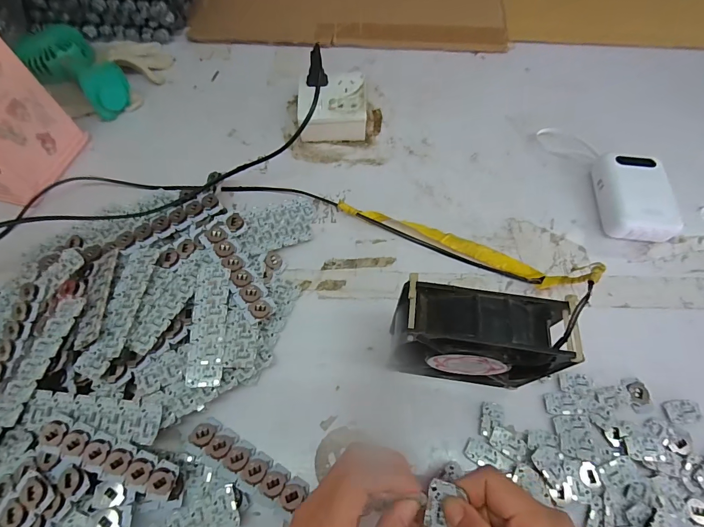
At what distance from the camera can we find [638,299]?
0.37 meters

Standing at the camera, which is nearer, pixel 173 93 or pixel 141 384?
pixel 141 384

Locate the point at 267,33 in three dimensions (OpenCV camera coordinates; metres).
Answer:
(-0.139, -0.381, 0.593)

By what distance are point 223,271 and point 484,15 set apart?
618mm

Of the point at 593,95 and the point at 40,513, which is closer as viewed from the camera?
the point at 40,513

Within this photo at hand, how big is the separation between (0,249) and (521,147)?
2.106 ft

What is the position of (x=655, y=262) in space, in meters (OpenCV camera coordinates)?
(0.330, -0.001, 0.390)

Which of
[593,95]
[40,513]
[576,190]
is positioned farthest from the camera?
[593,95]

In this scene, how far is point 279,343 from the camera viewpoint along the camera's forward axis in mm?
350

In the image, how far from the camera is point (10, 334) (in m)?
0.32

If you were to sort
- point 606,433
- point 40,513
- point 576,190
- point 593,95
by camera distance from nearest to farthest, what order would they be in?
point 40,513 < point 606,433 < point 576,190 < point 593,95

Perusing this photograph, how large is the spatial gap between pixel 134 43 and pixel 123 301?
0.47 meters

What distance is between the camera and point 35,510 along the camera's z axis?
0.860 feet

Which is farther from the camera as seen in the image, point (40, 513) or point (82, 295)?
point (82, 295)

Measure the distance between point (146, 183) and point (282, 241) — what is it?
0.19 meters

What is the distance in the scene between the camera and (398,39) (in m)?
0.58

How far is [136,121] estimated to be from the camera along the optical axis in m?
0.50

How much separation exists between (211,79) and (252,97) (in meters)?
0.08

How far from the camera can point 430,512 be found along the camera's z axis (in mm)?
236

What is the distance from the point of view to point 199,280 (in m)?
0.34

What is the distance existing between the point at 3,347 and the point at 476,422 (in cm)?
42.3

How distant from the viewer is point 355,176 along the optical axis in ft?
1.49

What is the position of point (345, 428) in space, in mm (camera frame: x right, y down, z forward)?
(-6, 147, 319)
